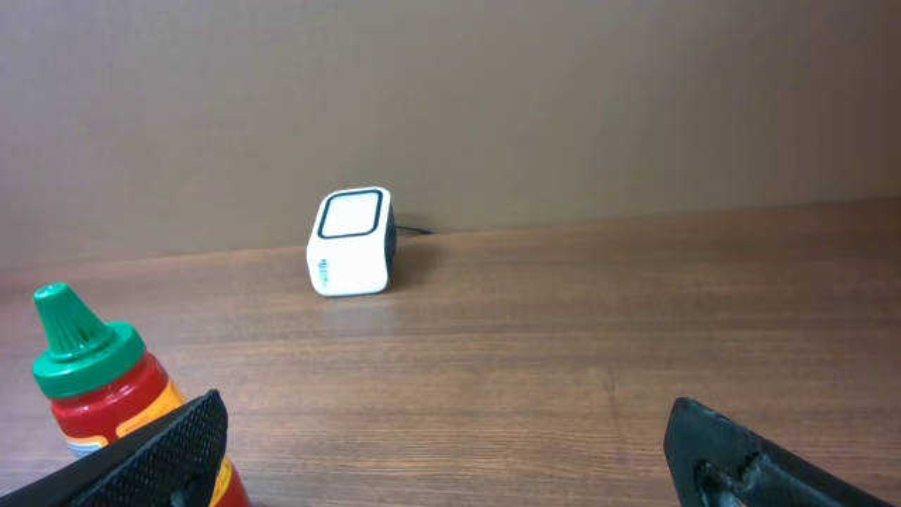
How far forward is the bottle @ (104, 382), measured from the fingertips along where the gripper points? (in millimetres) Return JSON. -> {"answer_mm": 77}
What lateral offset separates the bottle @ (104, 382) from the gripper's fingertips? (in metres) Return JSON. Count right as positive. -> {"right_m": -0.144}
